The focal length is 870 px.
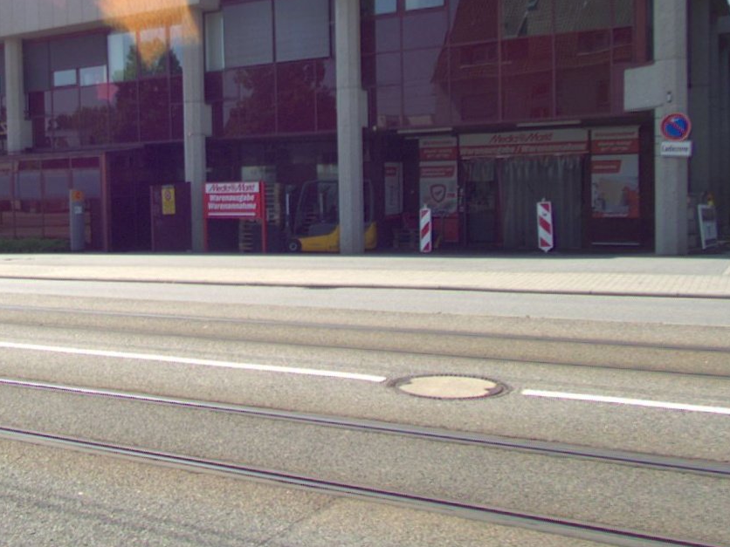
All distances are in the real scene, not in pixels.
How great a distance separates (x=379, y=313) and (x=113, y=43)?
20134 mm

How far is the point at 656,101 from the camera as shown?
819 inches

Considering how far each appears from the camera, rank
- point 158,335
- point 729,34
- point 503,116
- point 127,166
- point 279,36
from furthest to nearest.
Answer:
point 729,34
point 127,166
point 279,36
point 503,116
point 158,335

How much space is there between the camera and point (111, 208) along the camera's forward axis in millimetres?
25592

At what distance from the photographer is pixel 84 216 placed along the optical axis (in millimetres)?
25639

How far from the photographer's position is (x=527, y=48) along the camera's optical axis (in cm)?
2241

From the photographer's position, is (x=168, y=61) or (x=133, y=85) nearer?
(x=133, y=85)

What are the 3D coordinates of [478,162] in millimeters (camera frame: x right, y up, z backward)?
(3367, 3358, -28143)

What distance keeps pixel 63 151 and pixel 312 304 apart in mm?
19695

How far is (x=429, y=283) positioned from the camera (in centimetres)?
1408

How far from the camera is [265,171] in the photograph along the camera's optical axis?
27.9 m

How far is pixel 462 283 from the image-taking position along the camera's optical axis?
13.8 m

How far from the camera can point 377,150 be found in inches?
1074

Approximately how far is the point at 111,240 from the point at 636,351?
2060 cm

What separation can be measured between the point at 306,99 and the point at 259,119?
5.18 ft

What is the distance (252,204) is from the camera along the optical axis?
24192mm

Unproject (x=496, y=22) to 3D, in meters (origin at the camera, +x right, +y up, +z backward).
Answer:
(3.16, 6.09, -22.55)

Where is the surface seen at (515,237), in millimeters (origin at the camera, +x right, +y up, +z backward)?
(4346, 1099, -27852)

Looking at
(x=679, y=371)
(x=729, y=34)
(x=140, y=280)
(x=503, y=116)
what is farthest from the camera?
(x=729, y=34)

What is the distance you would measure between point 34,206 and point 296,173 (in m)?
8.46

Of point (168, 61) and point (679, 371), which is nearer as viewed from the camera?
point (679, 371)

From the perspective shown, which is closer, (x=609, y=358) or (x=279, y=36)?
(x=609, y=358)

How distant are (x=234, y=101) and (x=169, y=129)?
2.49m
